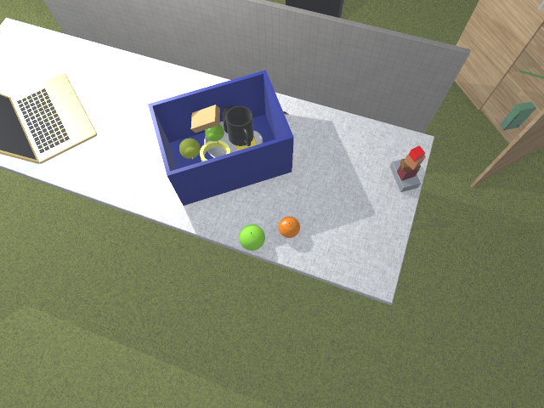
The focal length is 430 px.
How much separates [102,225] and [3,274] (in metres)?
0.506

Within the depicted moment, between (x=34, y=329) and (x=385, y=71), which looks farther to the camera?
(x=34, y=329)

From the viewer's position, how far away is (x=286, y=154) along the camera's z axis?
1.320 metres

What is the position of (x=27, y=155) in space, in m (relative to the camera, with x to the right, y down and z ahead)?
(-0.833, -0.167, 1.435)

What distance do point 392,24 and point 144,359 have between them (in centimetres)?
228.3

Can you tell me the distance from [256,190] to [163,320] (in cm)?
87.2

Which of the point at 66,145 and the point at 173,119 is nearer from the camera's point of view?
the point at 173,119

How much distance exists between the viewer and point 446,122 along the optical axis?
90.37 inches

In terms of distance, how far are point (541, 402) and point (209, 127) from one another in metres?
1.717

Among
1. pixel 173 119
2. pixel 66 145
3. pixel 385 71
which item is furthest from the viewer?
pixel 385 71

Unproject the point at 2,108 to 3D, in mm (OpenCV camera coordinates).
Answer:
(-955, -339, 1492)

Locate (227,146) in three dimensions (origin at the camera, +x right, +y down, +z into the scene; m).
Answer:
(-0.144, -0.184, 1.369)

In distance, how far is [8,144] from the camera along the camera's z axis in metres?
1.389

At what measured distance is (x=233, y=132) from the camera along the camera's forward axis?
1.276 meters

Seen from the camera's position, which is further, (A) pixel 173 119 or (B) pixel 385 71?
(B) pixel 385 71

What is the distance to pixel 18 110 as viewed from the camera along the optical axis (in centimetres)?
155.1

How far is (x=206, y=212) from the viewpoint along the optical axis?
4.570 feet

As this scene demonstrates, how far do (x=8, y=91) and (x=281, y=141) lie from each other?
1.121 meters

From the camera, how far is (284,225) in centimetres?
130.8

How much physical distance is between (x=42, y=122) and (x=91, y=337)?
963 millimetres

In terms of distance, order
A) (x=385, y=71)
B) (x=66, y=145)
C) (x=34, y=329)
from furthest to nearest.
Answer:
(x=34, y=329), (x=385, y=71), (x=66, y=145)

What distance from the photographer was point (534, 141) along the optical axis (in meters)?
1.959

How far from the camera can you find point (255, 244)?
4.215 ft
